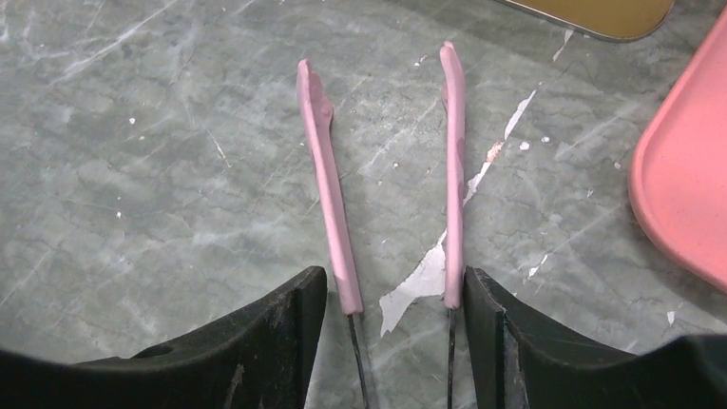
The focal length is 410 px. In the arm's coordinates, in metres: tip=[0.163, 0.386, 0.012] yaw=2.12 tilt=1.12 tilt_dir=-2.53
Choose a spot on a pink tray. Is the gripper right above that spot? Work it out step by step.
Pink tray: pixel (717, 173)
Spot straight below the gripper: (398, 280)
Offset right in the image ≈ 0.120 m
Offset up in the image ≈ 0.038 m
Image right, in the arm's axes = (cos(yaw), sin(yaw)) = (cos(2.12), sin(2.12)) = (-0.522, 0.853)
Image up, in the arm's axes = (-sin(yaw), cos(yaw)) = (-0.853, -0.522)
Move = offset right × image right + offset up × image up = 0.120 × (-0.522, 0.853) + 0.038 × (-0.853, -0.522) = (-0.095, 0.083) m
New position = tip + move = (0.163, 0.386) + (-0.095, 0.083) = (0.068, 0.469) m
Distance to move = √((-0.095)² + 0.083²) = 0.126 m
Lined up (within 0.02 m)? 0.126 ≥ 0.02, so no
